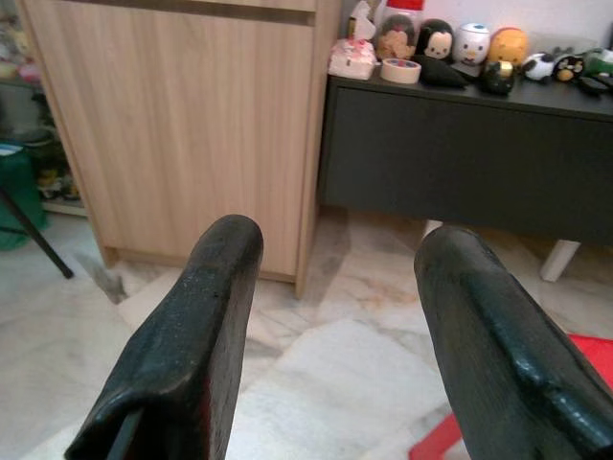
- Of pixel (241, 65) and pixel (41, 356), which lies nearer to the camera?
- pixel (241, 65)
- Checking: how far is pixel (322, 388) from pixel (115, 180) (cm)?
- 66.8 centimetres
- quick q: pixel (406, 106) under 200 centimetres from the cam?
- yes
- How far is pixel (516, 85) from where the picture was taken (cm)?
- 95.8 centimetres
